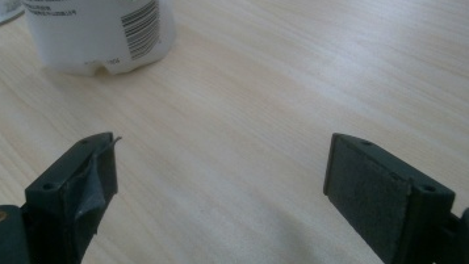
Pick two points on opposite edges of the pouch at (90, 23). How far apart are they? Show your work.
Real size ≈ 8.4 cm
Edge pixels: (29, 23), (174, 23)
Size in pixels = 174 − 29 = 145 px
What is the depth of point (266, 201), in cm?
12.8
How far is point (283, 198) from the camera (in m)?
0.128
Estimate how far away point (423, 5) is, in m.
0.212
